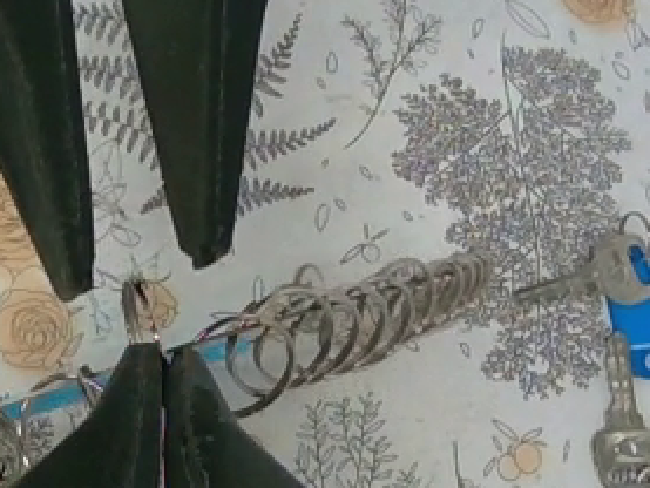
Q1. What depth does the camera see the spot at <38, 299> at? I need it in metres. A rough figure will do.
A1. 0.29

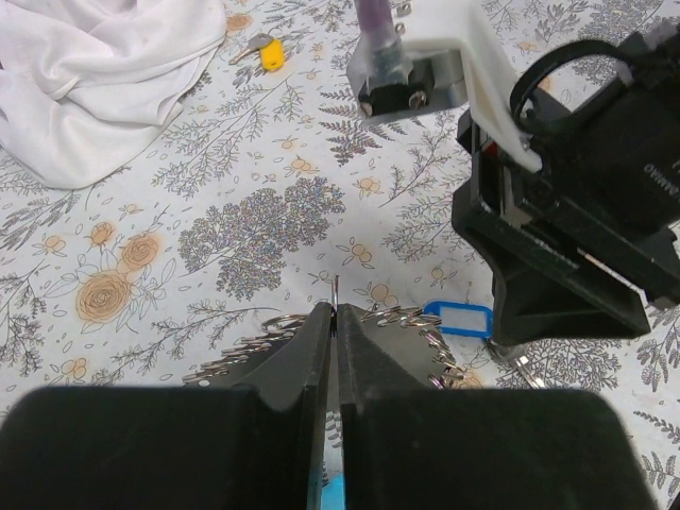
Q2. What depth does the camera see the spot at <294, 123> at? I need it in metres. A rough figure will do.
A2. 0.36

